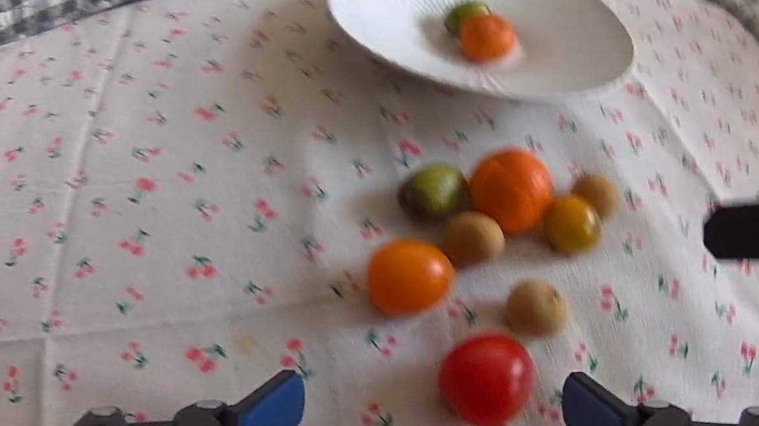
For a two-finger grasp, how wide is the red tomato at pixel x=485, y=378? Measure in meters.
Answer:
0.039 m
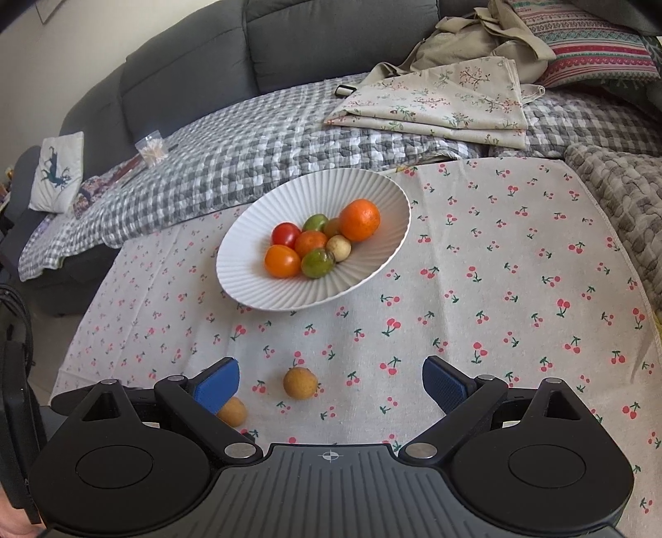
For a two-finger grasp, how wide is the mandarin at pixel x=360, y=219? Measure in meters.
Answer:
0.044 m
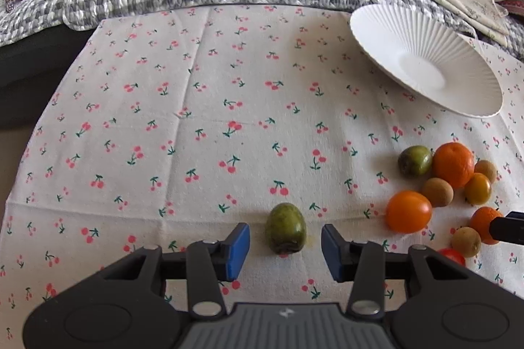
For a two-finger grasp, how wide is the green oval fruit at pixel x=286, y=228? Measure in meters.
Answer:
0.027 m
